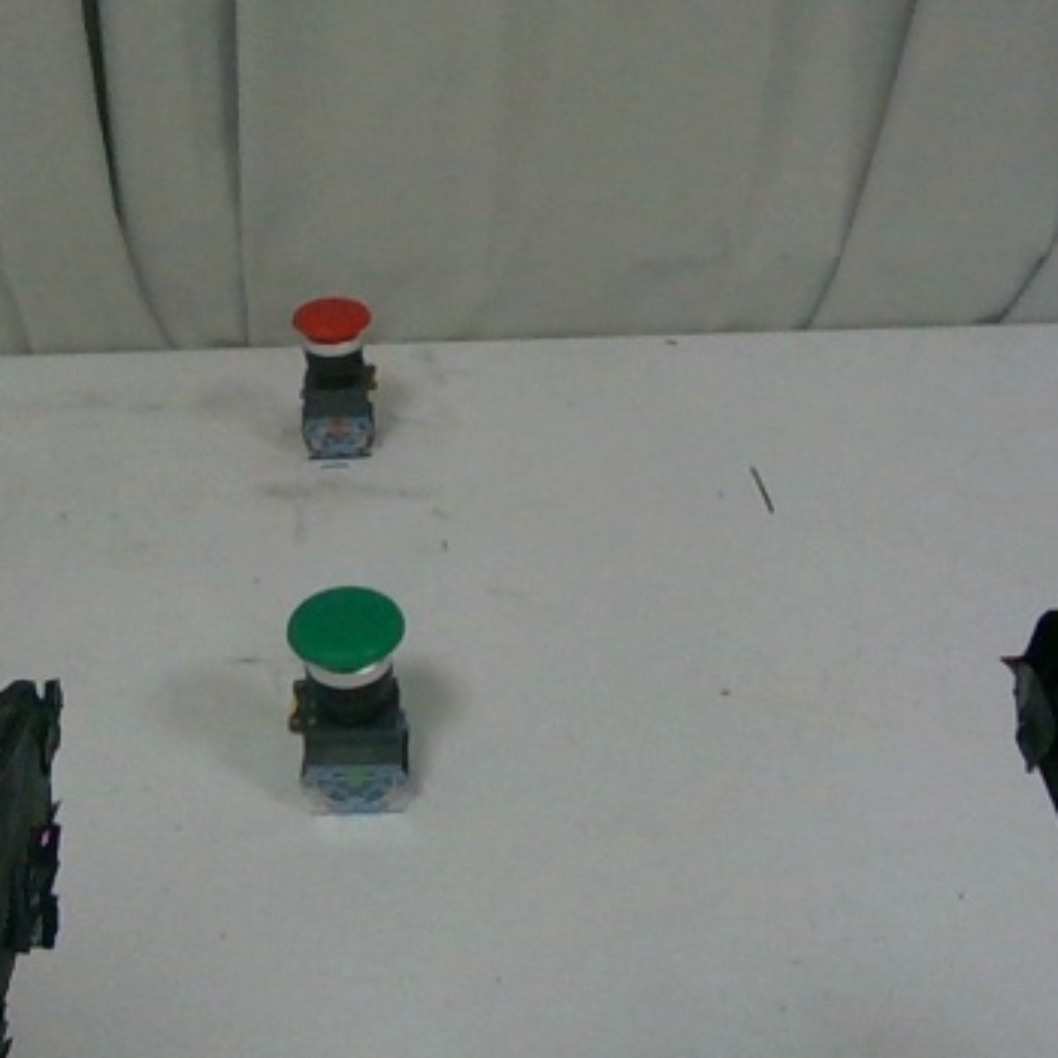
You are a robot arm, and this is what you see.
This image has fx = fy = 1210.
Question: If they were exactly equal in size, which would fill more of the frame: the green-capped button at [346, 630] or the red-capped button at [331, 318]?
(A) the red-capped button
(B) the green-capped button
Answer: B

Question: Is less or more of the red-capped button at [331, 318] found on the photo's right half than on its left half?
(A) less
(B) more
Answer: A

